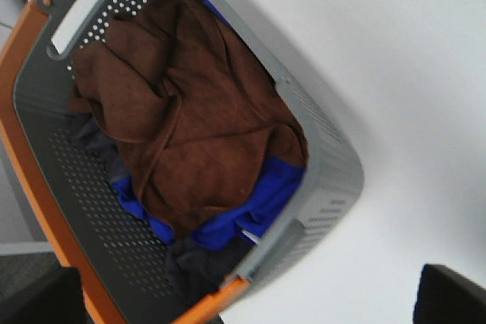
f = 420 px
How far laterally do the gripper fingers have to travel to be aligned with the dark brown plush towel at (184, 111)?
7 cm left.
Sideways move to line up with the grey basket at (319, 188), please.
5 cm right.
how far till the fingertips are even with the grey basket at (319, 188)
18 cm.
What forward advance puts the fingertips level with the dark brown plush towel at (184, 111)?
39 cm.
